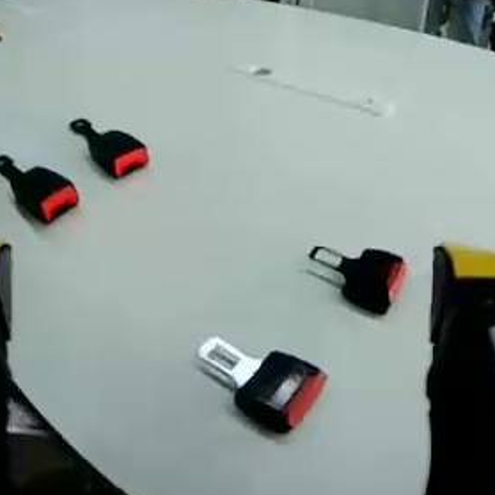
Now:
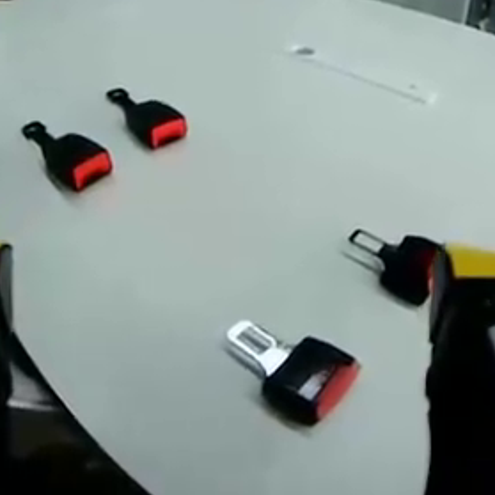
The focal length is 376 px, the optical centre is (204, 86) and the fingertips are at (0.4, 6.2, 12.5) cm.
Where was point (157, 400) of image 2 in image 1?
[133, 416]
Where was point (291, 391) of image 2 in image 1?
[262, 402]
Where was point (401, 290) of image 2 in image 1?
[364, 301]
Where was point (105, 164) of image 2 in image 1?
[72, 196]
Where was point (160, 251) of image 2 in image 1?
[128, 277]
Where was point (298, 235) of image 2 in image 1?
[260, 252]
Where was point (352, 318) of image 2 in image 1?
[316, 331]
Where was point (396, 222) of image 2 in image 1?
[358, 235]
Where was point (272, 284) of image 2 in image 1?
[237, 302]
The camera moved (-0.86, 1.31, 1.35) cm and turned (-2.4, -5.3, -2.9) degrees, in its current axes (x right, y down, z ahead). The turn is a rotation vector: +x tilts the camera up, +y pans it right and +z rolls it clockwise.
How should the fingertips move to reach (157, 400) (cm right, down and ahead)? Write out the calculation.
In image 1: (133, 416)
Lens distortion: too large to triangulate
Estimated depth ≈ 16.8 cm
Right of the camera ≈ -2.9 cm
Down from the camera ≈ 19.1 cm
Offset = (right, down, depth) − fingertips = (-2.9, 19.1, 16.8) − (0.4, 6.2, 12.5) = (-3.3, 12.9, 4.3) cm
Would closing now pinch that exact spot? no
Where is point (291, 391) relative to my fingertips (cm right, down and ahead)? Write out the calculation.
In image 1: (262, 402)
Lens distortion: too large to triangulate
Estimated depth ≈ 15.2 cm
Right of the camera ≈ 4.8 cm
Down from the camera ≈ 16.8 cm
Offset = (right, down, depth) − fingertips = (4.8, 16.8, 15.2) − (0.4, 6.2, 12.5) = (4.4, 10.6, 2.7) cm
Would closing now pinch that exact spot? no
